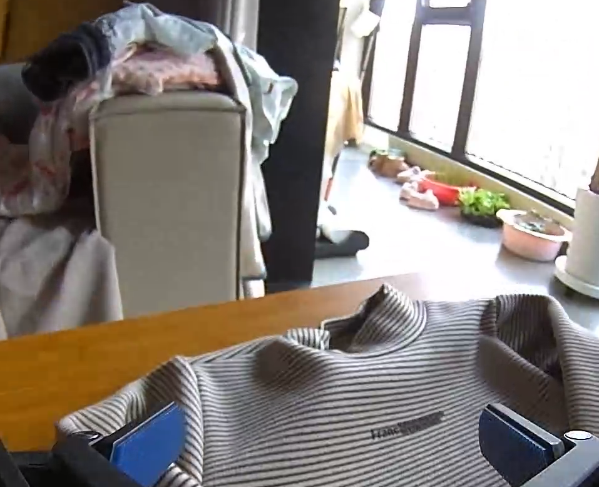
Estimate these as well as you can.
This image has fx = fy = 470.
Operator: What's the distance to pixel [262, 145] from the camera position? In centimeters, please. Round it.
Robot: 108 cm.
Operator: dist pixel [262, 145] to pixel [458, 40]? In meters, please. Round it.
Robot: Roughly 2.35 m.
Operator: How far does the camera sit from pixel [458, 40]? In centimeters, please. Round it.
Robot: The depth is 280 cm.
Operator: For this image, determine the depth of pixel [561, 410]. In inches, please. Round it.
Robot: Estimated at 10 in.
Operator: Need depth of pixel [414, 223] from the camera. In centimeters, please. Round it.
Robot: Approximately 225 cm.
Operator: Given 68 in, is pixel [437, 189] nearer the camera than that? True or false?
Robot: false
